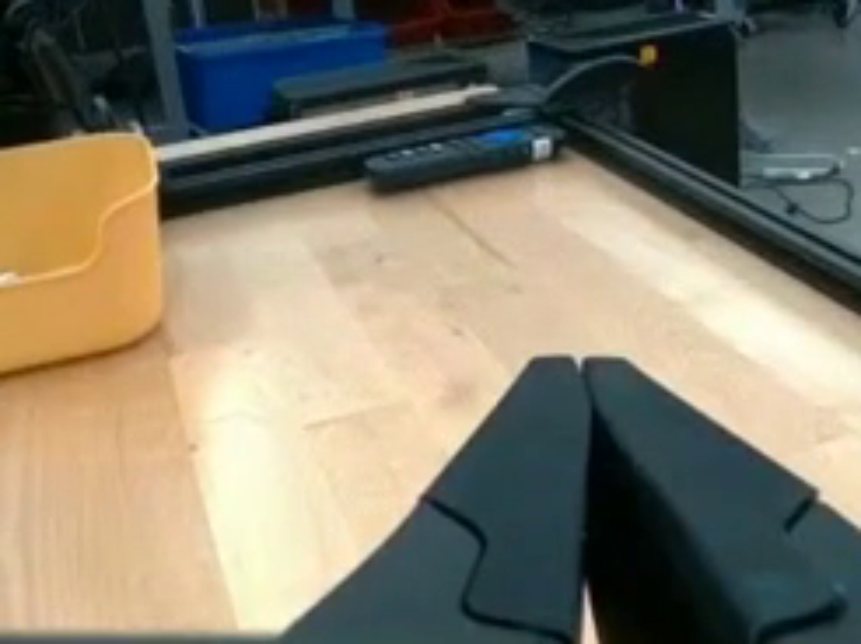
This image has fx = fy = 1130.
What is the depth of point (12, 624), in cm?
37.0
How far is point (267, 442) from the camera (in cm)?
46.3
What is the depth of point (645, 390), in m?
0.10
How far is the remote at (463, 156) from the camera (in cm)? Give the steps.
Physical span ≈ 13.1 cm
Edge pixels: (369, 176), (558, 138)
Span in the image = √((558 − 369)² + (176 − 138)²) = 193 px
Distance = focal length × physical span / span in the image = 1130 × 13.1 / 193 = 76.7 cm
